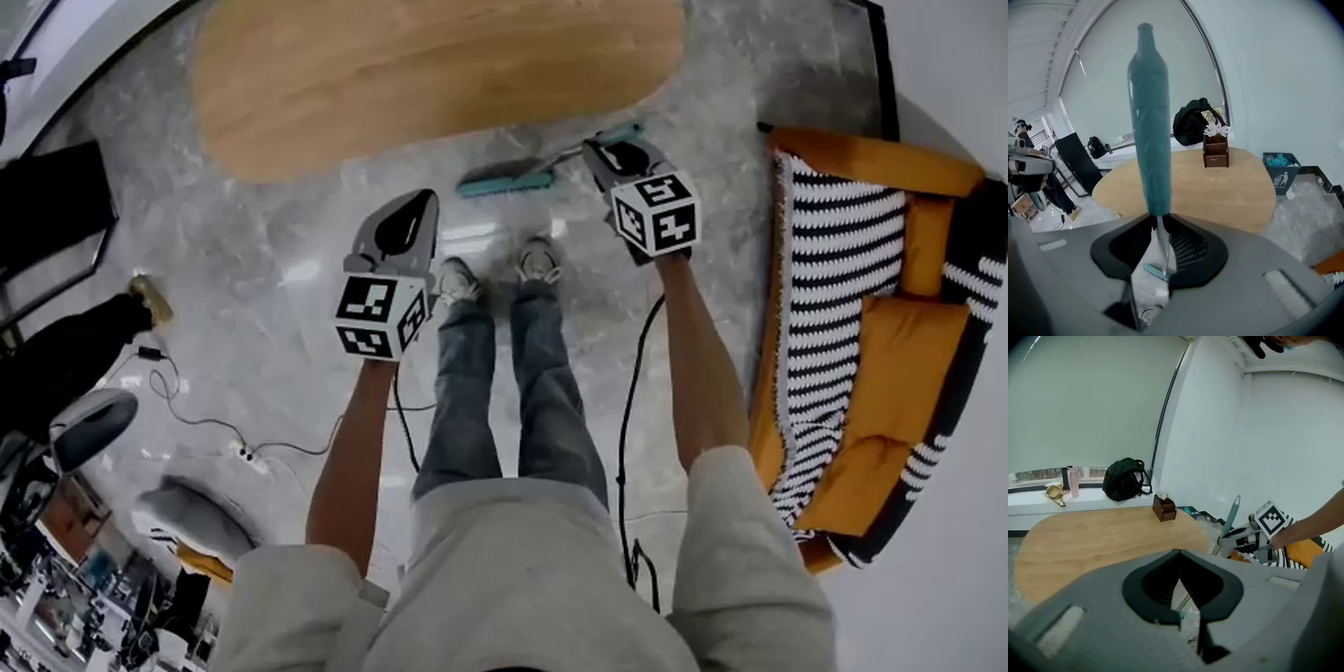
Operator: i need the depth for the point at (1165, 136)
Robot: 2.6 inches
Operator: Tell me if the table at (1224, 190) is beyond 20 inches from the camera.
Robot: No
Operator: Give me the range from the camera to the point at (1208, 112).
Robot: 32.9 inches
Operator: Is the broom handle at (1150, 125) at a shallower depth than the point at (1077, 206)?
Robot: Yes
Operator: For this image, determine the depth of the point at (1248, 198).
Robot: 10.3 inches
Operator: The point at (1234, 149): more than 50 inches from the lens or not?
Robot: No
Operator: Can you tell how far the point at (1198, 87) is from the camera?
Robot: 30.3 inches
